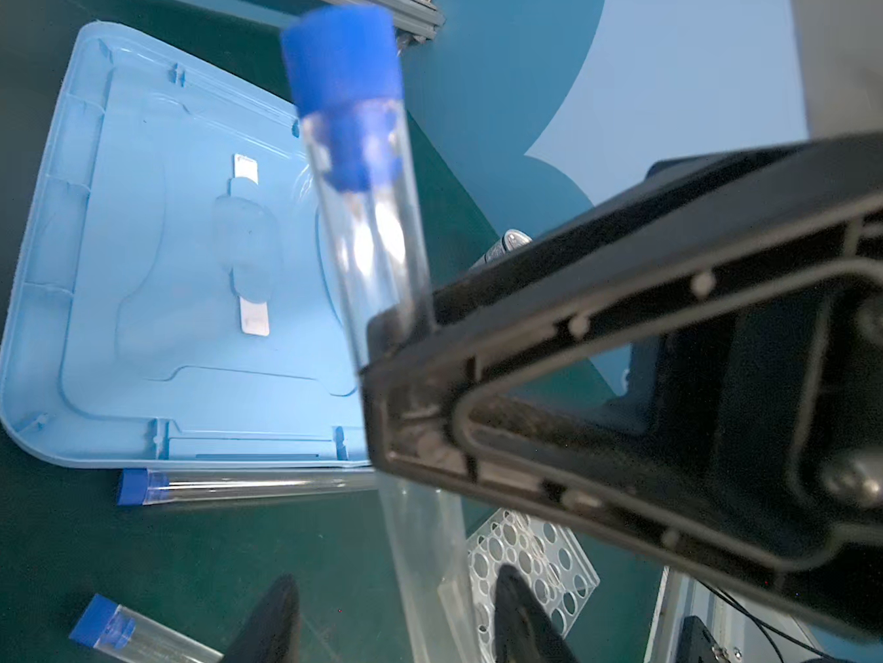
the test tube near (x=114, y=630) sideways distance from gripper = left by 11.5 centimeters
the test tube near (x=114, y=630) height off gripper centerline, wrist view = down by 9.5 centimeters
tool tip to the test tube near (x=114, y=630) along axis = 5.3 centimeters
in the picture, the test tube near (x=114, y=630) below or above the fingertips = below
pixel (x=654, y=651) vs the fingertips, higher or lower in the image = lower
